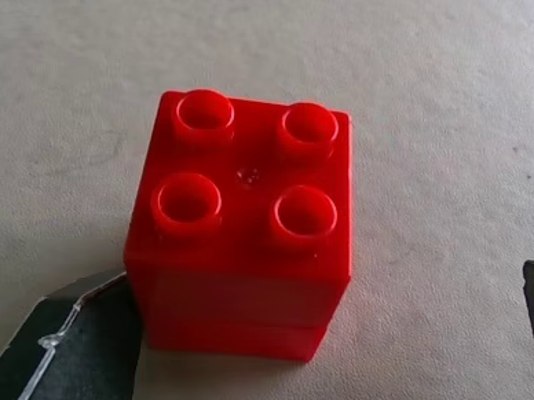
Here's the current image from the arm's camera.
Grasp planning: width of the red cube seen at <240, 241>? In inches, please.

1.2 inches.

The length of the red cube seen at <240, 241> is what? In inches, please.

1.8 inches.

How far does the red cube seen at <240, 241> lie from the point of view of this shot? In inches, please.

3.1 inches.

